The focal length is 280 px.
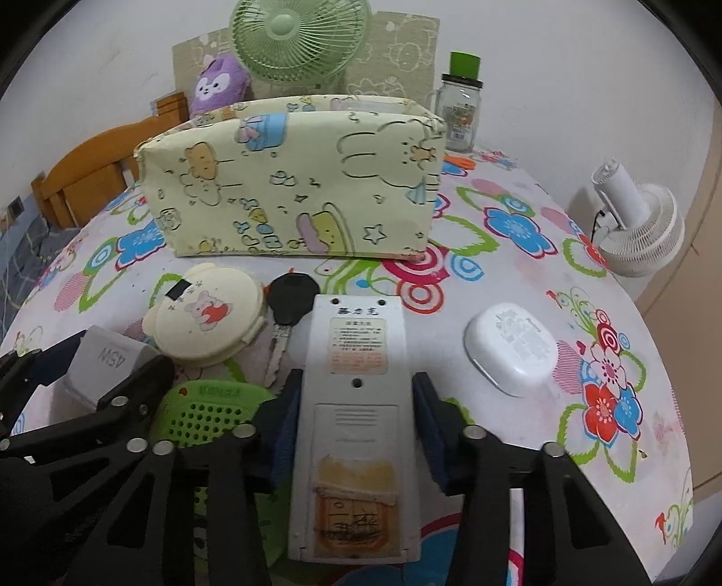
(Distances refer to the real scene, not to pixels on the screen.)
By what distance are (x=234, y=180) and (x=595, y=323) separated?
0.266 meters

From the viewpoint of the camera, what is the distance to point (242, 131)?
0.373 feet

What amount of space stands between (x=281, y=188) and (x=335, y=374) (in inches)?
4.14

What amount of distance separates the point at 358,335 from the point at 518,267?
0.491ft

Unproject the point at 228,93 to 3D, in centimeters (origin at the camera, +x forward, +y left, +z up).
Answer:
(37.3, 25.4, 41.8)

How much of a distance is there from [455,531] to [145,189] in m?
0.260

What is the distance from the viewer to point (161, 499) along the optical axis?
43 millimetres

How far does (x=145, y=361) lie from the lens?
0.102m

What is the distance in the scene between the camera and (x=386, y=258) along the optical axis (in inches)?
7.41

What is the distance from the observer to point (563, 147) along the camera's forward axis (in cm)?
45.7

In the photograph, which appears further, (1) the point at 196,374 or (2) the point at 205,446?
(1) the point at 196,374

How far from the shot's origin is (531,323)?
128 millimetres

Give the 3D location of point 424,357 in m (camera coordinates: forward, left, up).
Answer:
(0.138, -0.034, -0.025)

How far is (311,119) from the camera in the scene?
0.372 feet

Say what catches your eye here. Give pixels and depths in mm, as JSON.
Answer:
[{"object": "box", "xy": [293, 180], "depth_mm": 138}, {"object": "white remote", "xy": [356, 405], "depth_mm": 102}]

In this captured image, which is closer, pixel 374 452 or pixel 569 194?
pixel 374 452

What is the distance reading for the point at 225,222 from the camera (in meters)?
0.160

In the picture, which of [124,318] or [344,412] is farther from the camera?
[124,318]
